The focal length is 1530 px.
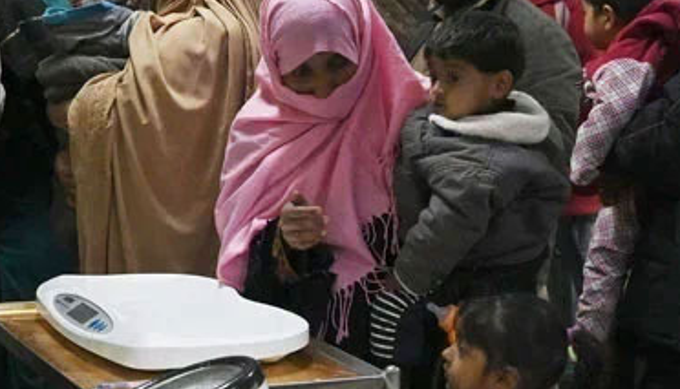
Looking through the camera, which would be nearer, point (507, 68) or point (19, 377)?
point (507, 68)

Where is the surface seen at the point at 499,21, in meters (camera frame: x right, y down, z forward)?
(0.30, -0.33, 2.91)

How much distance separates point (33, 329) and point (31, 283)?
1.02 m

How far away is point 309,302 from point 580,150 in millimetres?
576

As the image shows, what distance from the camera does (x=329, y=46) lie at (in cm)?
281

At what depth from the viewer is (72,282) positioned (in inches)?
101

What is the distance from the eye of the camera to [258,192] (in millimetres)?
2913

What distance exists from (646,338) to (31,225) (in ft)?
4.77

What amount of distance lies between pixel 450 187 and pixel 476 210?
6cm

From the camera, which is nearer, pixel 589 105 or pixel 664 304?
pixel 664 304

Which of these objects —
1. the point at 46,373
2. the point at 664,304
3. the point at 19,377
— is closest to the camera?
the point at 46,373

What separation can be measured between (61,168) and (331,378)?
53.5 inches

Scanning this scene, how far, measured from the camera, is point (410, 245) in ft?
9.02

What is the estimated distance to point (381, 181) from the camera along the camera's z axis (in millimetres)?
2909

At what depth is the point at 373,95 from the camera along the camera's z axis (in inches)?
115

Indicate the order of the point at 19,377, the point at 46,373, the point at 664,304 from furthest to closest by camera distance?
the point at 19,377 → the point at 664,304 → the point at 46,373

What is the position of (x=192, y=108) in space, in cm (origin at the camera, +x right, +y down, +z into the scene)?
(-30, -17, 311)

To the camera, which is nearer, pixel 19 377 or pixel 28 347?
pixel 28 347

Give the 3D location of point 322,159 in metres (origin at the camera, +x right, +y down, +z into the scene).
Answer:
(-0.03, -0.07, 2.90)

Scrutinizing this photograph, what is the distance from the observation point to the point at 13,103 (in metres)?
3.45

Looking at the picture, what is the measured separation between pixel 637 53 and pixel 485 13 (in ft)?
0.98

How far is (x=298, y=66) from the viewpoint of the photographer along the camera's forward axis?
2854 millimetres

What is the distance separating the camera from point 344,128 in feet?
9.56
